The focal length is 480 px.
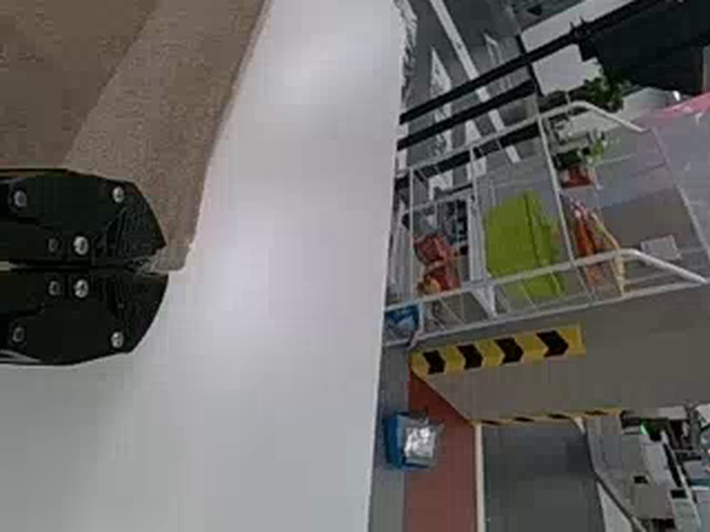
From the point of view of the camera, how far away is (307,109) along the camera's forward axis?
61.2 centimetres

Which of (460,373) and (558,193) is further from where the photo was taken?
(460,373)

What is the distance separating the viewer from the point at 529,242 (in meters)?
1.624

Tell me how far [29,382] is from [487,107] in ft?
8.407

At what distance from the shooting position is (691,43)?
183.2 centimetres

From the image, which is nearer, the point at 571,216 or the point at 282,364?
the point at 282,364

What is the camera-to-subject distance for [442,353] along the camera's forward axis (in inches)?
93.54

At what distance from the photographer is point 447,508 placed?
2.393m

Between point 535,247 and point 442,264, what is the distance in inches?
15.00

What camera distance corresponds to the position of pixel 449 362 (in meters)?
2.372

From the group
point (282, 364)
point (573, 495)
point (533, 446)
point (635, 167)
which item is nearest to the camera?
point (282, 364)

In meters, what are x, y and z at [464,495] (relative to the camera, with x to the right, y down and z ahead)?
(0.585, 1.232, 2.614)

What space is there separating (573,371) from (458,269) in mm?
845

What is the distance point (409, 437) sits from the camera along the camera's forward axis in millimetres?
2062

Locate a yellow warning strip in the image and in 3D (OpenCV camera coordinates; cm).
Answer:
(498, 353), at (65.6, 40.4, 226.0)

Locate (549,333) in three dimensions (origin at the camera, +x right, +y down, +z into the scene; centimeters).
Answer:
(83.5, 29.2, 212.9)

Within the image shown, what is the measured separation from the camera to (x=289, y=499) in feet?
1.323

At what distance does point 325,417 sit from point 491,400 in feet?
7.665
